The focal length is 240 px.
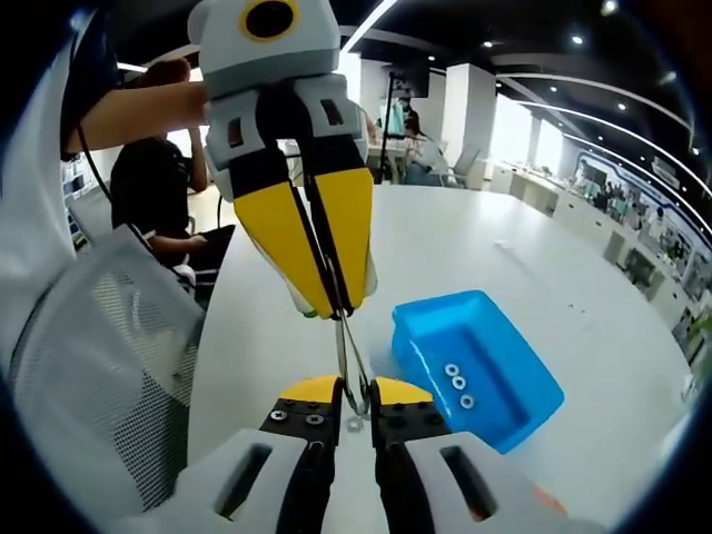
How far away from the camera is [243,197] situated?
2.84 inches

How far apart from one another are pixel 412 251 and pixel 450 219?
0.759 ft

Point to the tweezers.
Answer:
[347,356]

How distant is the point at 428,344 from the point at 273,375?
0.172 metres

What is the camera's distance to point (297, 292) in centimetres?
7.3

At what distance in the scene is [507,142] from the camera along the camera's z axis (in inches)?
141.79

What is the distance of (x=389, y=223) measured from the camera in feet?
1.722

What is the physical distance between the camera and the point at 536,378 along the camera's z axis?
16.5cm

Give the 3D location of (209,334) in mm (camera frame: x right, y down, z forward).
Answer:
(-179, 76, 238)

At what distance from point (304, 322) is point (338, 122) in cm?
22.8

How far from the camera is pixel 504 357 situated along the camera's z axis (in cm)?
21.0

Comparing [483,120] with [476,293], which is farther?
[483,120]

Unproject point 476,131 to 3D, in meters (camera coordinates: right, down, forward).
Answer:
(2.105, -2.479, 3.240)

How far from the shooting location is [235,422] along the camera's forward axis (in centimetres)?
16.0

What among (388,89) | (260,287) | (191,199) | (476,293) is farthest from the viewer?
(191,199)

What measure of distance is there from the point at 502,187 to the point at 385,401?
3.352m

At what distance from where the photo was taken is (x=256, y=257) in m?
0.381

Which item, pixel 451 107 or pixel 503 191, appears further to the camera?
pixel 451 107
